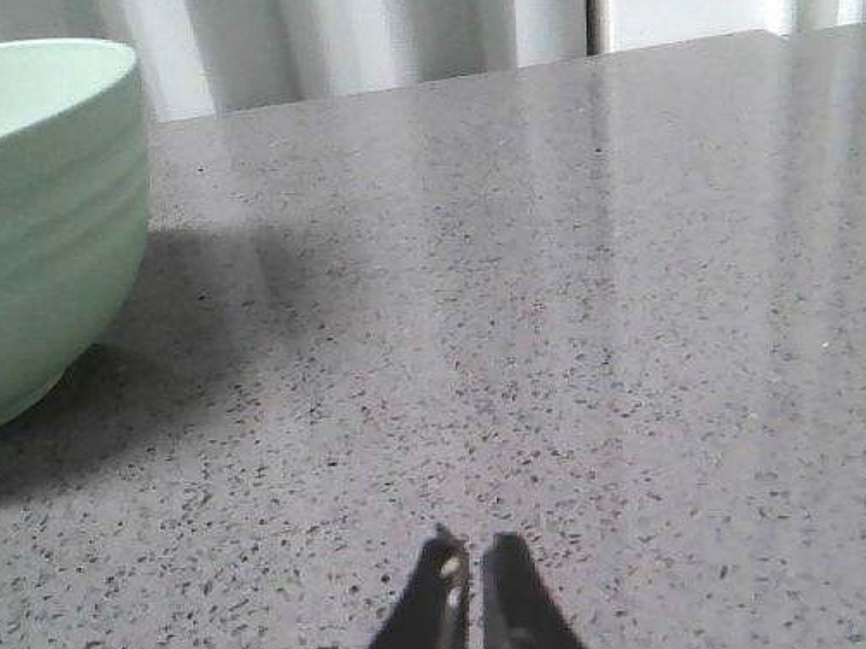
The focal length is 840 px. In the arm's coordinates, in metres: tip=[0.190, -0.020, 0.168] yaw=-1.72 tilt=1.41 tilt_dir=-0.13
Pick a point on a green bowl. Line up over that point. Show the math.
Green bowl: pixel (4, 211)
Spot straight below the gripper: below the image
Gap right in the image ≈ -0.111 m
Gap up in the image ≈ 0.121 m
Image right, in the arm's axes = (cos(yaw), sin(yaw)) = (cos(-1.72), sin(-1.72)) = (-0.149, -0.989)
Image up, in the arm's axes = (-sin(yaw), cos(yaw)) = (0.989, -0.149)
Move = gap right · image right + gap up · image up = -0.111 · (-0.149, -0.989) + 0.121 · (0.989, -0.149) = (0.136, 0.092) m
Goal = tip + move = (0.190, -0.020) + (0.136, 0.092) = (0.326, 0.072) m
Distance to move = √(0.136² + 0.092²) = 0.164 m
Already lined up (within 0.02 m)? 0.164 ≥ 0.02, so no
